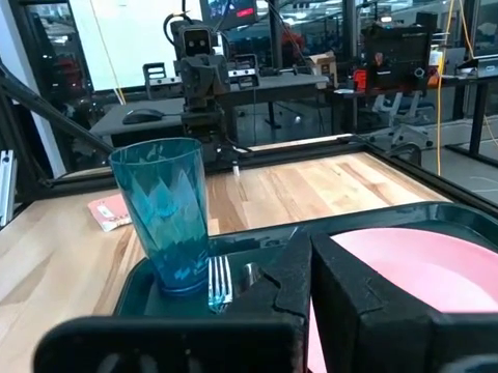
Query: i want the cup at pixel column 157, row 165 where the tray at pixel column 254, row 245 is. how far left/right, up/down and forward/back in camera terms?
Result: Right 7.7 centimeters, down 9.6 centimeters, forward 14.0 centimeters
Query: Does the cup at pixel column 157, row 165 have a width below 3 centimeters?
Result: No
